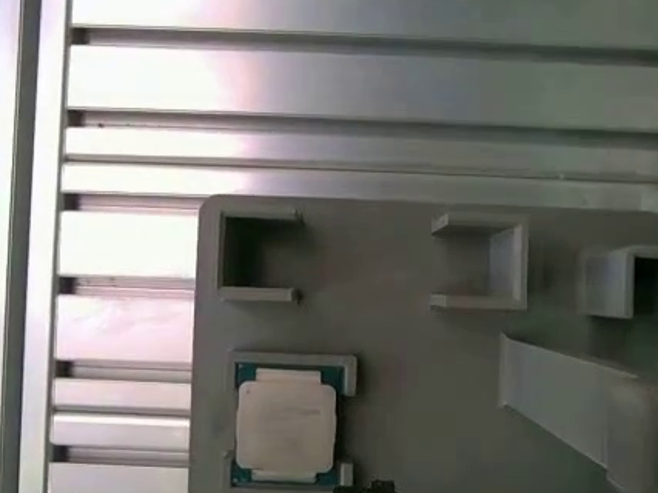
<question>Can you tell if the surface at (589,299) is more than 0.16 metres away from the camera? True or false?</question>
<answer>True</answer>
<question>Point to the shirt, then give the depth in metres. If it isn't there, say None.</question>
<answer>None</answer>
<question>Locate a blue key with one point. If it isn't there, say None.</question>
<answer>None</answer>
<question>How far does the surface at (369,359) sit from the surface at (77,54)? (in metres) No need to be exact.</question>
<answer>0.20</answer>
